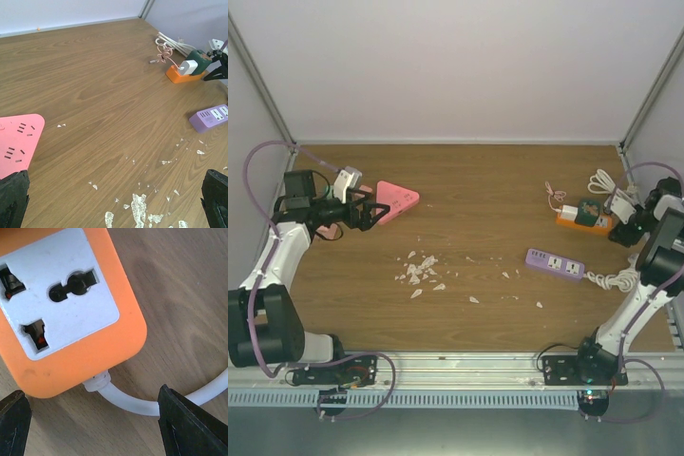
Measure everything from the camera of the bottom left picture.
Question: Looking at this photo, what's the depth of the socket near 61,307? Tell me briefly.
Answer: It's about 6.5 cm away.

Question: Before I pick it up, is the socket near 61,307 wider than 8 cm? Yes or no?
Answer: no

